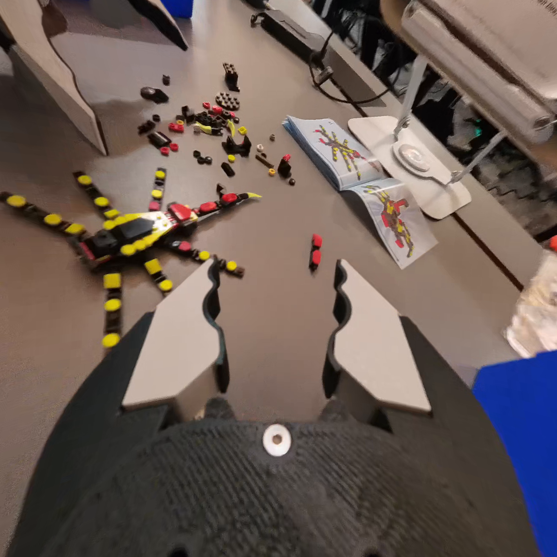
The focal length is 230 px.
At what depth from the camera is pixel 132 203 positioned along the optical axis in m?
0.204

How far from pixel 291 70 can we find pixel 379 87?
0.235 metres

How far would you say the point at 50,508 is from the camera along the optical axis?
0.044 metres

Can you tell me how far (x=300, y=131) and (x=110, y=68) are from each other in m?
0.231

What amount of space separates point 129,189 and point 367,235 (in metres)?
0.257

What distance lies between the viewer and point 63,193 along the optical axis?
188mm

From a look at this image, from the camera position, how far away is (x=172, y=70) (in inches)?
12.00

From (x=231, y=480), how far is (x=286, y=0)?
88.9cm

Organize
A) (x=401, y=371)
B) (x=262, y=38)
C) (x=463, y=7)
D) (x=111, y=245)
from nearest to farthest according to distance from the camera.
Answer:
(x=401, y=371) < (x=111, y=245) < (x=463, y=7) < (x=262, y=38)

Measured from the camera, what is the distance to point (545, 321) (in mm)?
328

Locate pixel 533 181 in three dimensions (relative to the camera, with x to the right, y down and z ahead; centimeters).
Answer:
(289.0, -109.8, 264.4)

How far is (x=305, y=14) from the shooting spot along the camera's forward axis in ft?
1.875

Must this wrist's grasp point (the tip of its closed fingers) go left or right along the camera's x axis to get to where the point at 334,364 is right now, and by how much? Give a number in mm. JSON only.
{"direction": "right", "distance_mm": 18}

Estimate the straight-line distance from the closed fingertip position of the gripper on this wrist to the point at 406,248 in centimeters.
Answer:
22.0

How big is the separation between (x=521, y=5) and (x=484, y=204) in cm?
28.8

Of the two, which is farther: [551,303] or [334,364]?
[551,303]

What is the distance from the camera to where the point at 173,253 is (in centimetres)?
19.6

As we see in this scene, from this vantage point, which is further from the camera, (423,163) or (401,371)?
(423,163)

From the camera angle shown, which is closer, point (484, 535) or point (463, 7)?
point (484, 535)

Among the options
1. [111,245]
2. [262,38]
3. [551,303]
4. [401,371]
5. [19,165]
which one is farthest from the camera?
[262,38]

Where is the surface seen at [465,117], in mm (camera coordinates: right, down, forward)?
(1842, -1593, 2305)

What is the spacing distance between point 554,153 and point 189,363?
0.377m

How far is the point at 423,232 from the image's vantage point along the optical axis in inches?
12.80

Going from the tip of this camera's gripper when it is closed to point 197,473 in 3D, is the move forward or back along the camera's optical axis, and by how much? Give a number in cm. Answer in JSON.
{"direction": "back", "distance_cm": 10.8}

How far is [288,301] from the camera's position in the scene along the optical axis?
0.213m

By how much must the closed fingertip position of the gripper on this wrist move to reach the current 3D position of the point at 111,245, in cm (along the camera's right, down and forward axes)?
(-11.5, -0.8, 0.7)

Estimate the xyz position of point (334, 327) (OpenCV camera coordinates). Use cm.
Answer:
(5.2, 4.5, 21.6)
